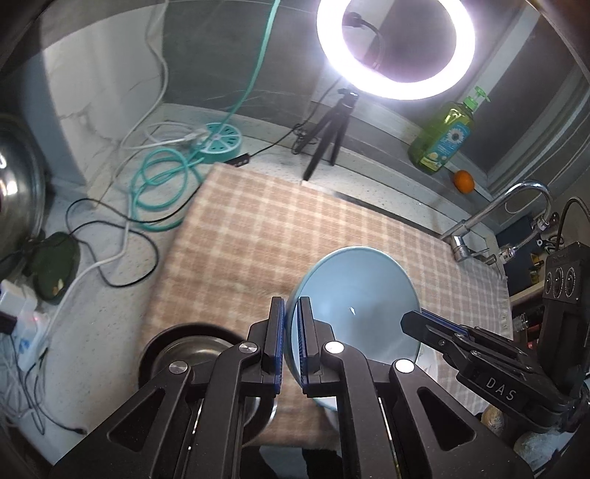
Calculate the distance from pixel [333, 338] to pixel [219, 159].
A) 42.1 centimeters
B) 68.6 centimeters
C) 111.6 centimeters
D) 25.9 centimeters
A)
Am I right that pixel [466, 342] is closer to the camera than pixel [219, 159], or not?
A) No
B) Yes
B)
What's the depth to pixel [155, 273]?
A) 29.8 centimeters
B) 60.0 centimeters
A)
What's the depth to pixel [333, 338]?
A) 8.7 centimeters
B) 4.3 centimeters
A)
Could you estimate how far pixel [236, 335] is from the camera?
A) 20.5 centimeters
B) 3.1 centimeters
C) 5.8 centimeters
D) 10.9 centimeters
A)
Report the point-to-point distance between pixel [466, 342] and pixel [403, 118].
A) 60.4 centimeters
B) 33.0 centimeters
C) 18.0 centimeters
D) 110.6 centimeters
A)
